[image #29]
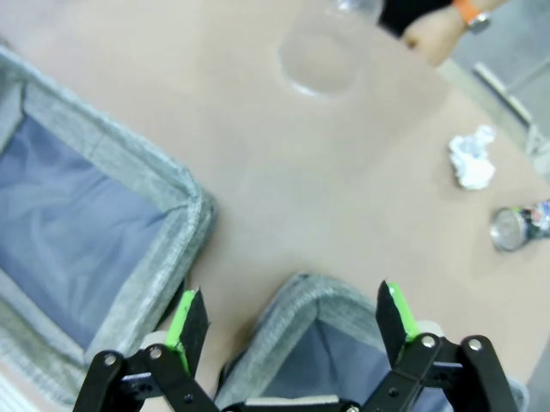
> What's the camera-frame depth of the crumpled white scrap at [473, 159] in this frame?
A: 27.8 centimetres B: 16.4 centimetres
A
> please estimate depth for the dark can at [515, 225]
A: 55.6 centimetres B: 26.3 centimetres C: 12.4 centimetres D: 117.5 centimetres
B
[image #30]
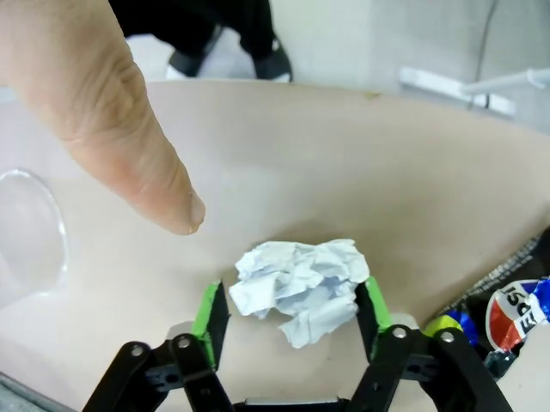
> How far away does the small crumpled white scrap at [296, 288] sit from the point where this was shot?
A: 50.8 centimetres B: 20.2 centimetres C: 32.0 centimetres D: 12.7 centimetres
D
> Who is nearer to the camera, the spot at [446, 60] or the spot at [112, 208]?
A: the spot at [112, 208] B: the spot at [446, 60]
A
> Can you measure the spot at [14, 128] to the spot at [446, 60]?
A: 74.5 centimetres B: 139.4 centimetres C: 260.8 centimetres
A
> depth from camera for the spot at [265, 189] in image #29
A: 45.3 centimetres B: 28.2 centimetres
B
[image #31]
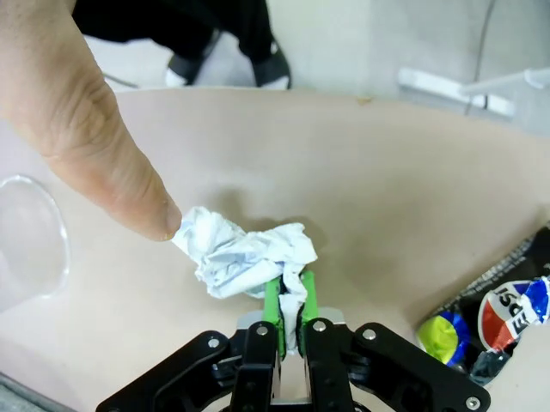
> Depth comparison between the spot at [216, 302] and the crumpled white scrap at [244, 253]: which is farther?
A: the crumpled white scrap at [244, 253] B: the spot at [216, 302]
B
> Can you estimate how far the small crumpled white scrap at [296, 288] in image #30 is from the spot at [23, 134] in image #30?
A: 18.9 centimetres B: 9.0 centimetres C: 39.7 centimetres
A
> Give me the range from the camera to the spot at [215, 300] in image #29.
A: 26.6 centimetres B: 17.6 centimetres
A
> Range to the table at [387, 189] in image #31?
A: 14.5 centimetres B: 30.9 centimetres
A
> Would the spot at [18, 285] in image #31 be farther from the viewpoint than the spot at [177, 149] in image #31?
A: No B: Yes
B
